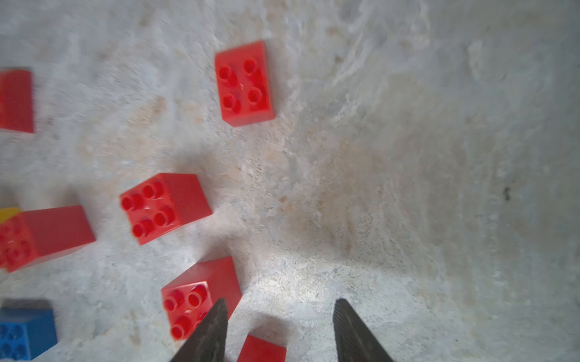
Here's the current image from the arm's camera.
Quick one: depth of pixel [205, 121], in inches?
Roughly 6.0 inches.

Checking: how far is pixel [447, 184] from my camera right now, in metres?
Roughly 0.130 metres.

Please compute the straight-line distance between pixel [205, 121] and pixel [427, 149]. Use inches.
Roughly 6.1 inches.

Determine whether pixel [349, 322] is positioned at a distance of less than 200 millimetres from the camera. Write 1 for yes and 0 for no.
1

